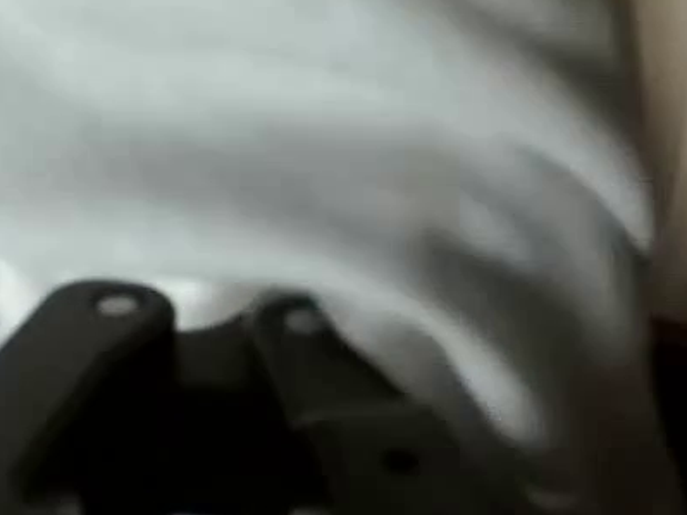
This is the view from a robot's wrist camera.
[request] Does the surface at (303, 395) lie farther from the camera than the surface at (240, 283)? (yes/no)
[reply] No.
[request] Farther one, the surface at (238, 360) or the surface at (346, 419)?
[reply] The surface at (238, 360).
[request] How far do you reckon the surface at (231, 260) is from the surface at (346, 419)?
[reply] Roughly 1.5in.
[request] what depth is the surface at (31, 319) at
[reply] Roughly 4.9in.
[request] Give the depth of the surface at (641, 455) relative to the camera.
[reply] Roughly 5.5in.
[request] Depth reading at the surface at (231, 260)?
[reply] Roughly 5.5in.
